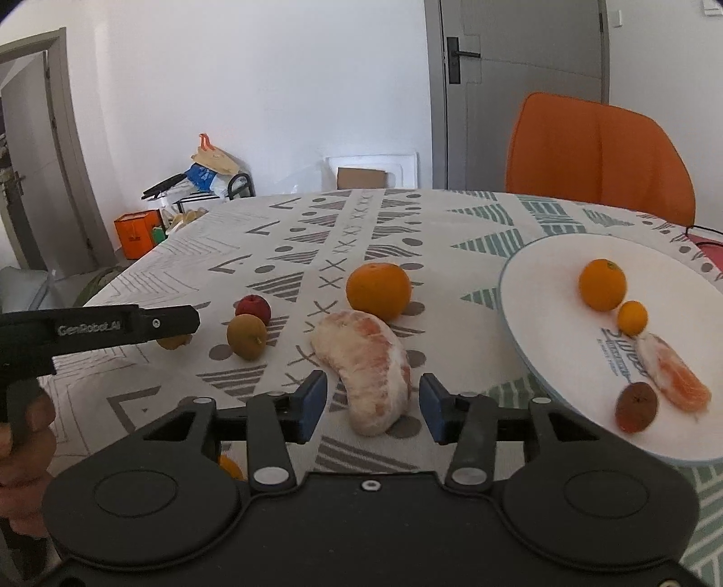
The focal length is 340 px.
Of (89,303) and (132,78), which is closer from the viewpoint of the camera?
(89,303)

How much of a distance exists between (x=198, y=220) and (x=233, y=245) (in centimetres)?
15.8

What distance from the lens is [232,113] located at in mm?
1527

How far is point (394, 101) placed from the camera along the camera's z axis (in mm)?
1382

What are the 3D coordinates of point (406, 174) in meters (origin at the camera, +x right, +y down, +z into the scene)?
(0.169, -0.604, 1.566)

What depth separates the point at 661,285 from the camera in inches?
7.51

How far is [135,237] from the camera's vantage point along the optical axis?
1.972 meters

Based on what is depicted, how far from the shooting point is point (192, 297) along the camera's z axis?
0.260 m

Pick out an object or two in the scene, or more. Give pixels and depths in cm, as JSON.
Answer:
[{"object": "white plate", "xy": [565, 253], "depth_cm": 22.1}, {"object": "peeled pomelo wedge", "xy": [368, 361], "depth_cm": 16.3}, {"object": "orange chair", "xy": [601, 154], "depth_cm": 55.4}, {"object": "brownish fruit", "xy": [246, 338], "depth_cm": 19.5}, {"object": "red fruit", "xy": [253, 307], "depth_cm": 21.8}]

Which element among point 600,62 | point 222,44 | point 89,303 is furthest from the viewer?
point 222,44

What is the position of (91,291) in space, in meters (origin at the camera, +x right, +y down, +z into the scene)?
(-2.039, -0.054, 1.825)

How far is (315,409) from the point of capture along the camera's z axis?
4.28 inches

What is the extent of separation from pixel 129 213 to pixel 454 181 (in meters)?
2.298

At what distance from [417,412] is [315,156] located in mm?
1676

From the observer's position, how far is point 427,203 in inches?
15.42

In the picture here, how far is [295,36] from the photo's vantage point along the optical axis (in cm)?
124.5

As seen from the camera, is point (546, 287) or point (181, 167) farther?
point (181, 167)

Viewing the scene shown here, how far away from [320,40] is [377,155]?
669 mm
